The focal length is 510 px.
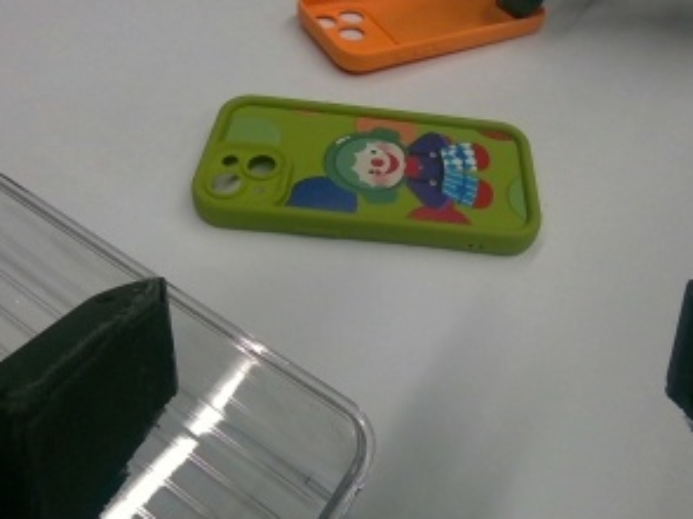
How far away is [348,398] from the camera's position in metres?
0.180

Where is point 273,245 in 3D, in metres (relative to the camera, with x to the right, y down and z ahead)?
(-0.030, -0.006, 0.218)

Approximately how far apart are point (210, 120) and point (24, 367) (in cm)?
21.8

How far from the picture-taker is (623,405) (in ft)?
0.599

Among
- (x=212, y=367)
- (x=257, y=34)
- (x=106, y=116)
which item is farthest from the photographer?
(x=257, y=34)

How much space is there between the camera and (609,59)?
0.313 metres

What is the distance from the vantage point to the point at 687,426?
0.586ft

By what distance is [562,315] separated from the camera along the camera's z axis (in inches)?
8.01

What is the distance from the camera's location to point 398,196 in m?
0.222

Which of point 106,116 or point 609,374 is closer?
point 609,374

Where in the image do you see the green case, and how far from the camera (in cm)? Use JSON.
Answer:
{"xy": [365, 174], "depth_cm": 22.9}

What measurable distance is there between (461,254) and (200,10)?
231 millimetres

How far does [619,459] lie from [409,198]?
0.128 m

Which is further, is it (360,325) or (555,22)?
(555,22)

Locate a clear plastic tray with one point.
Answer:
[146,452]

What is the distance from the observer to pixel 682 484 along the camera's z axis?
0.167 meters

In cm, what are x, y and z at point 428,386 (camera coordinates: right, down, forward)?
(3.0, 4.6, 18.4)

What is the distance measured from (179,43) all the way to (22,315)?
0.594ft

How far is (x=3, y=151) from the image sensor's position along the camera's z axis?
245mm
